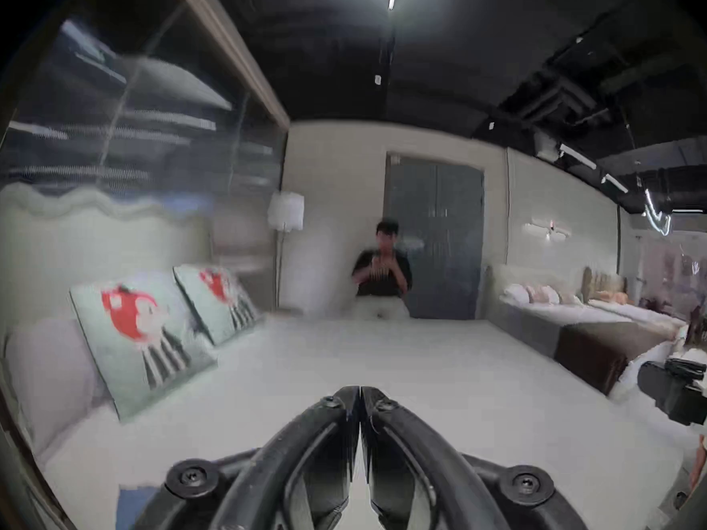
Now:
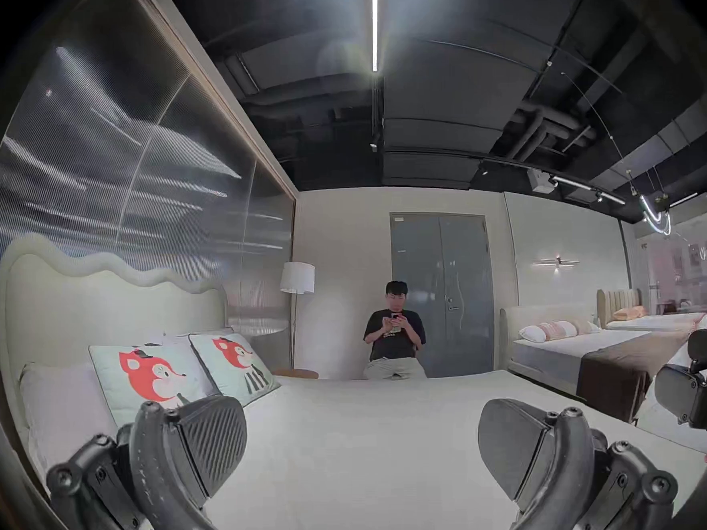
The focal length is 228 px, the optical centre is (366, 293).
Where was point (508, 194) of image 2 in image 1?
[511, 152]
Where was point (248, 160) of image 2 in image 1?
[241, 88]
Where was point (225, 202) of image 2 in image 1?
[214, 133]
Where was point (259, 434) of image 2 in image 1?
[245, 368]
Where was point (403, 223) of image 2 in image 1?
[400, 165]
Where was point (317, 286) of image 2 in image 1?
[306, 219]
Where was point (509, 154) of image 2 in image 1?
[519, 113]
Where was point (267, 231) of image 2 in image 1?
[256, 162]
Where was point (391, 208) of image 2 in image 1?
[389, 147]
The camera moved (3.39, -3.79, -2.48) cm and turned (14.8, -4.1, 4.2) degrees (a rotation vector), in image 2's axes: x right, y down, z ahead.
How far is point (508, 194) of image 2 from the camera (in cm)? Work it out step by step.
In image 1: (511, 152)
Lens distortion: too large to triangulate
Depth ≈ 301.7 cm
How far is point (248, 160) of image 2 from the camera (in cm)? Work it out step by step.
In image 1: (241, 88)
Lens distortion: too large to triangulate
Depth ≈ 179.8 cm
